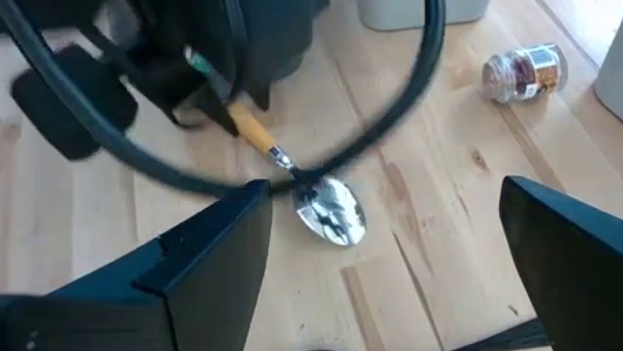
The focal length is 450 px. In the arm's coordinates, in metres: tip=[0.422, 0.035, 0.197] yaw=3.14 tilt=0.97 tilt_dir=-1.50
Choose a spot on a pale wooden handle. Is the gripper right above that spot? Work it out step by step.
Pale wooden handle: at (250, 128)
Going straight down, the gripper lands at: (404, 345)
Error right in the image ≈ -0.112 m
Error up in the image ≈ 0.157 m
Image right, in the arm's axes = (cos(yaw), sin(yaw)) = (cos(3.14), sin(3.14)) = (-1.000, 0.002)
Image up, in the arm's axes = (-sin(yaw), cos(yaw)) = (-0.002, -1.000)
Move = error right * image right + error up * image up = -0.112 * (-1.000, 0.002) + 0.157 * (-0.002, -1.000) = (0.112, -0.157) m
Goal = tip + move = (0.422, 0.035) + (0.112, -0.157) = (0.534, -0.122) m
Length of the move = sqrt(0.112^2 + (-0.157)^2) = 0.193 m
Lined up (within 0.02 m)? 0.193 >= 0.02, so no
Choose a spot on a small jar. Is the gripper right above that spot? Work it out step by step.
Small jar: at (523, 73)
Going straight down, the gripper lands at: (404, 345)
Error right in the image ≈ 0.104 m
Error up in the image ≈ 0.185 m
Image right, in the arm's axes = (cos(yaw), sin(yaw)) = (cos(3.14), sin(3.14)) = (-1.000, 0.002)
Image up, in the arm's axes = (-sin(yaw), cos(yaw)) = (-0.002, -1.000)
Move = error right * image right + error up * image up = 0.104 * (-1.000, 0.002) + 0.185 * (-0.002, -1.000) = (-0.104, -0.185) m
Goal = tip + move = (0.422, 0.035) + (-0.104, -0.185) = (0.318, -0.150) m
Length of the move = sqrt((-0.104)^2 + (-0.185)^2) = 0.212 m
Lined up (within 0.02 m)? 0.212 >= 0.02, so no
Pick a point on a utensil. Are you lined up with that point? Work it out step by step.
Utensil: at (326, 204)
Going straight down, the gripper lands at: (404, 345)
Error right in the image ≈ -0.049 m
Error up in the image ≈ 0.089 m
Image right, in the arm's axes = (cos(yaw), sin(yaw)) = (cos(3.14), sin(3.14)) = (-1.000, 0.002)
Image up, in the arm's axes = (-sin(yaw), cos(yaw)) = (-0.002, -1.000)
Move = error right * image right + error up * image up = -0.049 * (-1.000, 0.002) + 0.089 * (-0.002, -1.000) = (0.049, -0.089) m
Goal = tip + move = (0.422, 0.035) + (0.049, -0.089) = (0.471, -0.054) m
Length of the move = sqrt(0.049^2 + (-0.089)^2) = 0.102 m
Lined up (within 0.02 m)? 0.102 >= 0.02, so no
